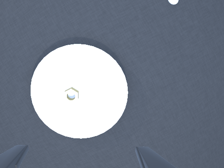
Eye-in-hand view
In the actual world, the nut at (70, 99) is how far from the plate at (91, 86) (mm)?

48 millimetres

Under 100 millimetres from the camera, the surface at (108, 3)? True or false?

false

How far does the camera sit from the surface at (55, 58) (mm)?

340 millimetres

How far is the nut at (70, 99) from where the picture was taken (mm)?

363 millimetres

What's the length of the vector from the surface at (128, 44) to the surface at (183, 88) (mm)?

147 millimetres

